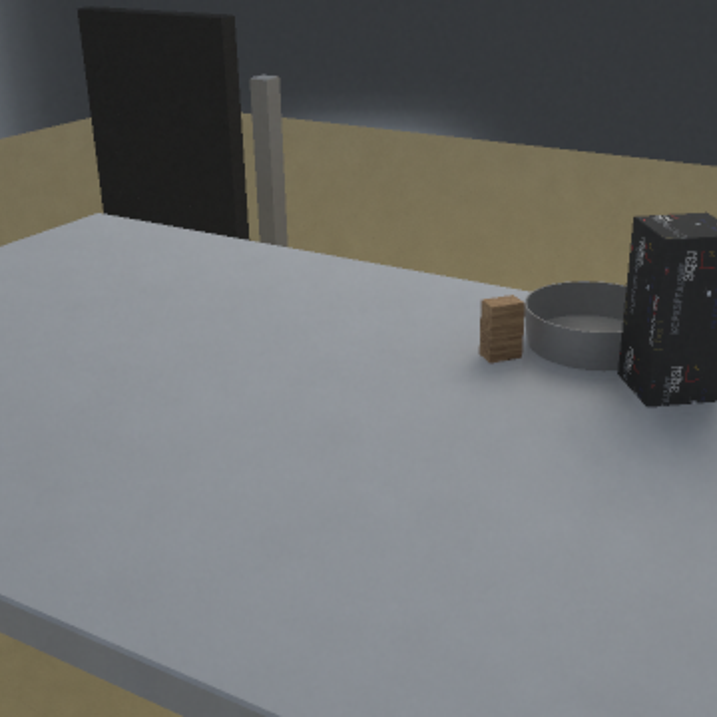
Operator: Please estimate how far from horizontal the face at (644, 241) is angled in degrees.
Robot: 90°.
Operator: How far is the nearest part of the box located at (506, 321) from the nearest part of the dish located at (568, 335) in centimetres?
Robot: 1.1 cm.
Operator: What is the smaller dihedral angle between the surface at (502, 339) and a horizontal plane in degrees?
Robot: 90°.
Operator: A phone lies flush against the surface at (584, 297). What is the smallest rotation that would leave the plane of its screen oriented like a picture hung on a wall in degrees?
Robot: 5°.
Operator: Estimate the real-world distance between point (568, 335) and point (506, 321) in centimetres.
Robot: 5.3 cm.
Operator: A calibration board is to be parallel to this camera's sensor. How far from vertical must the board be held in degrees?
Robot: 25°.
